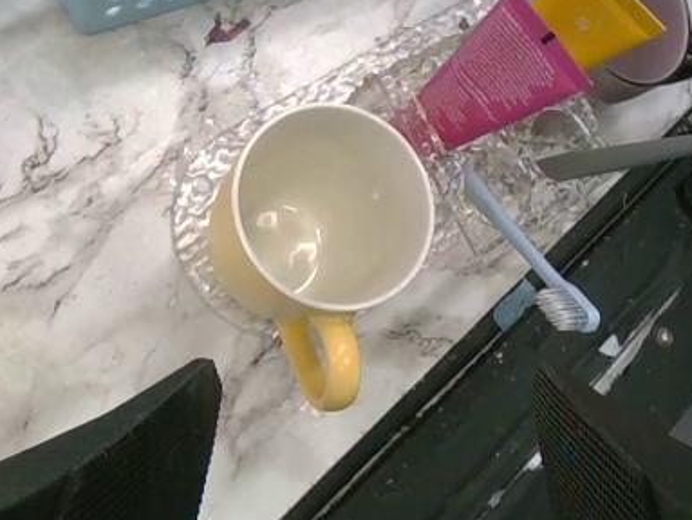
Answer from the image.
Q1. Would you say the surface at (685, 130) is behind the pink tube located at (495, 73), depth-wise, from the camera's view?
A1. yes

Q2. depth from camera for the surface at (183, 0)
Answer in a sentence.
A2. The photo places the surface at (183, 0) at a depth of 36.3 cm.

Q3. What's the range from the camera to the surface at (221, 333)? Answer in a sentence.
A3. The camera sees the surface at (221, 333) at a depth of 35.1 cm.

Q4. The surface at (185, 102) and the surface at (635, 380): which is further from the camera? Answer in a sentence.
A4. Ranking the surface at (185, 102) and the surface at (635, 380) by depth, the farther comes out as the surface at (635, 380).

Q5. What's the camera depth reading for the surface at (506, 399)? Answer in a sentence.
A5. The surface at (506, 399) appears at a camera distance of 40.1 cm.

Q6. How far away does the surface at (658, 336) sit from the point where this was shot? Answer in a sentence.
A6. The surface at (658, 336) has a depth from the camera of 44.6 cm.

